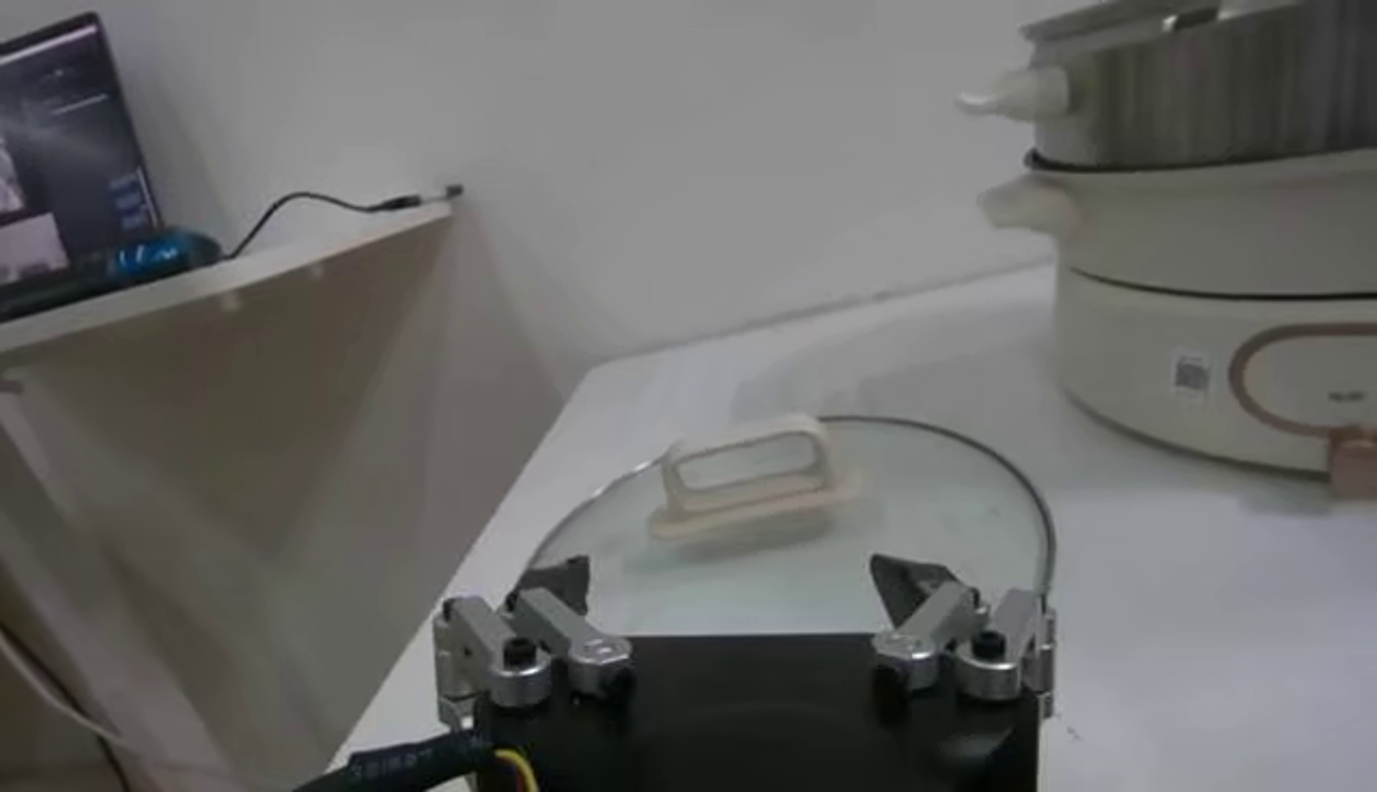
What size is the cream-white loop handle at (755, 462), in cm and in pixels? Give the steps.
Actual size ≈ 9.0 cm
Endpoints: (663, 481), (830, 448)
Apparent size = √((830 − 663)² + (481 − 448)²) = 170 px
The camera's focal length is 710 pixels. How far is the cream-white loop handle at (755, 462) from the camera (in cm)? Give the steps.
Distance = focal length × actual size / apparent size = 710 × 9.0 / 170 = 37.6 cm
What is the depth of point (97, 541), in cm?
95.6
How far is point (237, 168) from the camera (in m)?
0.752
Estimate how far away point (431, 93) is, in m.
0.700
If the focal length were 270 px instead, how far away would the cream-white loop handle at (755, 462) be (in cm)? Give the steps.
Distance = focal length × actual size / apparent size = 270 × 9.0 / 170 = 14.3 cm
